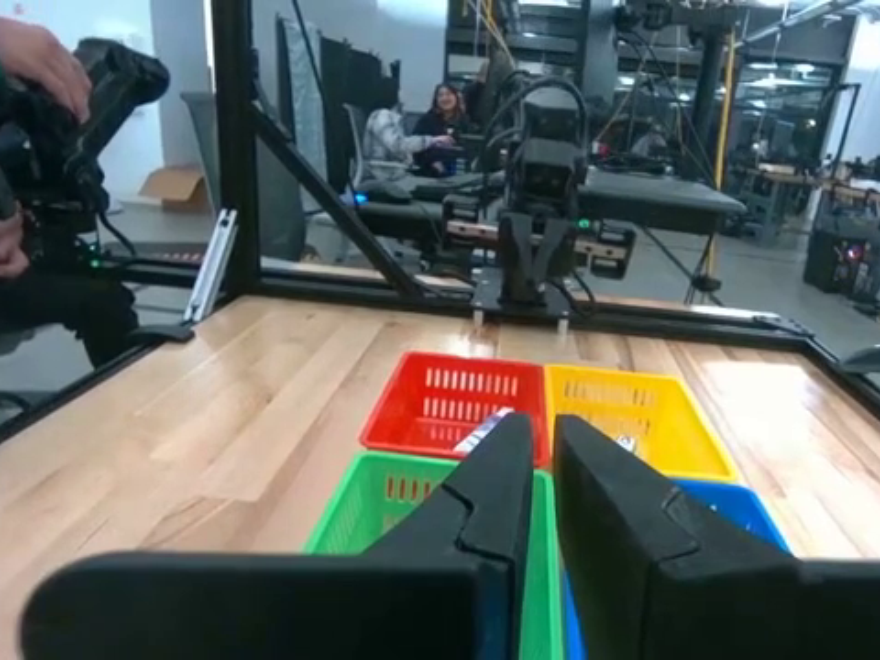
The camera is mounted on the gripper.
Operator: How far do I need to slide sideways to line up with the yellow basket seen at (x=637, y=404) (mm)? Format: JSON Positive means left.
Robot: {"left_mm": -104}
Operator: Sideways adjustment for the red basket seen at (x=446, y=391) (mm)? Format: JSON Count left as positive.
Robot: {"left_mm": 53}
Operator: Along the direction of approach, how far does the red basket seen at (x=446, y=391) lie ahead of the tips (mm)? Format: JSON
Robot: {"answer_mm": 346}
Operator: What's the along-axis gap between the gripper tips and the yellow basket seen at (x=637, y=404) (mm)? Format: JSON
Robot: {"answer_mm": 342}
